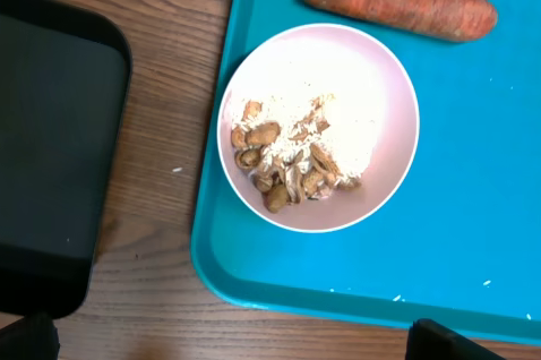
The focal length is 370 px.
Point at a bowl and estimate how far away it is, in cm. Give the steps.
Location: (351, 58)
Endpoints: (318, 24), (318, 231)
Apparent size = 231 − 24 = 207 px
Actual size ≈ 12.0 cm
Depth = focal length × actual size / apparent size = 370 × 12.0 / 207 = 21.4 cm
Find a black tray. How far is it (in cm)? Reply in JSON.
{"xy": [1, 70], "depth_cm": 23.0}
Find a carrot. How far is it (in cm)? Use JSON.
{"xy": [456, 19], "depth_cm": 22.7}
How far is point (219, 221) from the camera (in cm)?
26.6
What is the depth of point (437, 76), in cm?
25.7
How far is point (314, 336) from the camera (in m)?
0.298
